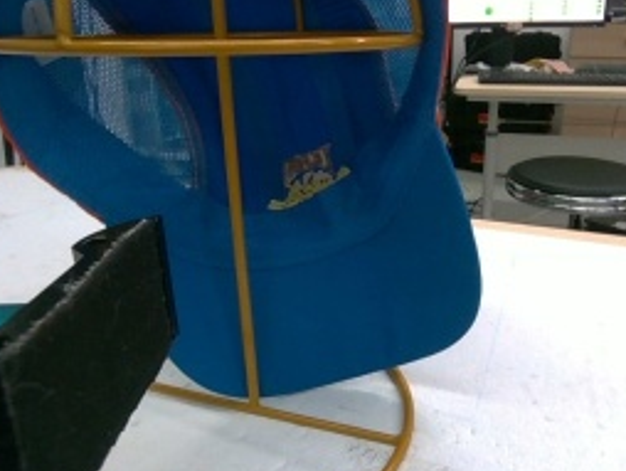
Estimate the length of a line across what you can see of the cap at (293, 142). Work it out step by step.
True size ≈ 15.7 cm
Edges: (35, 171), (440, 127)
Apparent size = √((440 - 35)² + (171 - 127)²) = 407 px
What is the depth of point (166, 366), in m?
0.300
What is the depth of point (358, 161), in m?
0.240
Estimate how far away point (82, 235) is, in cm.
48.8
